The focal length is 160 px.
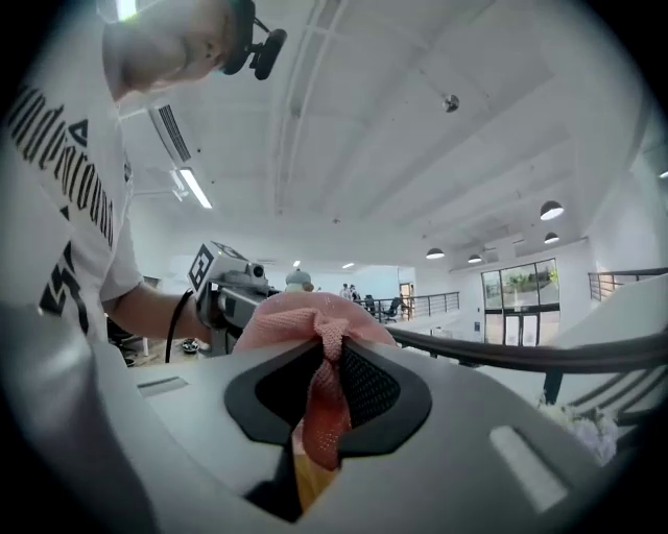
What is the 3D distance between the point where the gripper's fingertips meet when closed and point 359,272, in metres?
6.417

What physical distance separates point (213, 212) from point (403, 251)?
247.05 inches

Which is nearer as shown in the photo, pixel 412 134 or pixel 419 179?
pixel 412 134

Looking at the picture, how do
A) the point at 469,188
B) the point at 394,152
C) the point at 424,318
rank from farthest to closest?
the point at 424,318
the point at 469,188
the point at 394,152

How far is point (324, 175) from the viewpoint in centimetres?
309.4

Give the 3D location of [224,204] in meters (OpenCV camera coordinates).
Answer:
(-2.853, -1.471, 3.487)

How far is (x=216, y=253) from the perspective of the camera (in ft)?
0.546

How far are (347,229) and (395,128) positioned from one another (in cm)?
312.3

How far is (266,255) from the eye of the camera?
4.231 meters

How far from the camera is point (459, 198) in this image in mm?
3515

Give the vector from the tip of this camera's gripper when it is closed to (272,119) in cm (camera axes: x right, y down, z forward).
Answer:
(-82.4, -196.7, 150.3)

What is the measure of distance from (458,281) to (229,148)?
8.953 metres

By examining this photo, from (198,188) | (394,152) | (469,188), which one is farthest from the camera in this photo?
(469,188)

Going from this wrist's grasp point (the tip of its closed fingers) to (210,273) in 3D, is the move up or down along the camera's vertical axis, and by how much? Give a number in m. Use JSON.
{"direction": "up", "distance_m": 0.038}

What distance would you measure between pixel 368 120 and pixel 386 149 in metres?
0.699

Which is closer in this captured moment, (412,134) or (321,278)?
(412,134)

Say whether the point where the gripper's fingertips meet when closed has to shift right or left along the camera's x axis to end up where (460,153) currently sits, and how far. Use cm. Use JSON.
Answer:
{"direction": "right", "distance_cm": 247.3}

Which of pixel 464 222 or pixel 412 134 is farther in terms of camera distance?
pixel 464 222

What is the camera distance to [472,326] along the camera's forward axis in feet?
17.902

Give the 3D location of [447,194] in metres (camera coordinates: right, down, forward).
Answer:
(2.976, -1.775, 3.472)

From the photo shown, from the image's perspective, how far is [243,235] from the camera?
3.985m

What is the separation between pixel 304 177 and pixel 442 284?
6.669m

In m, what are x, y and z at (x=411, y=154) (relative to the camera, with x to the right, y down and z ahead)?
(1.469, -2.037, 2.498)

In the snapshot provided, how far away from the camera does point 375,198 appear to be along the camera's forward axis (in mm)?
3922

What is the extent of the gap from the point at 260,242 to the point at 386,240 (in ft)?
13.222

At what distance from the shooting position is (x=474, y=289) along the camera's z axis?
575.6 cm

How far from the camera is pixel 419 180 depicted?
10.417ft
